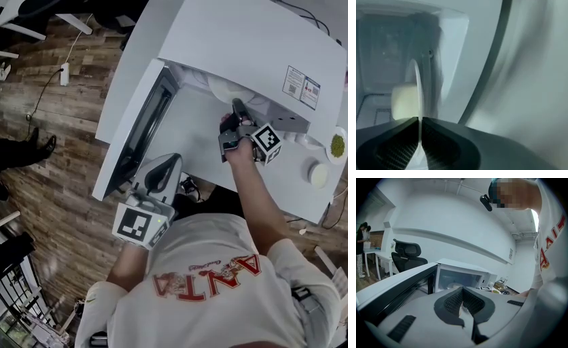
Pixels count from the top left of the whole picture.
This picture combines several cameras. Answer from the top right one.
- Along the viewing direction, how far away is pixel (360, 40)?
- 18.2cm.
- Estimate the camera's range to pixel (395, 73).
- 29.8cm.
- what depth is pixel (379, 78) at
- 27.7cm.
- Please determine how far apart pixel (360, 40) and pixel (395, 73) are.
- 16.8cm.
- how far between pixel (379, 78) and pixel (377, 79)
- 1.0cm.
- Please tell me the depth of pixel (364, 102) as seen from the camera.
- 25.0cm.
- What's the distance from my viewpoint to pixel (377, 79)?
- 27.5cm.
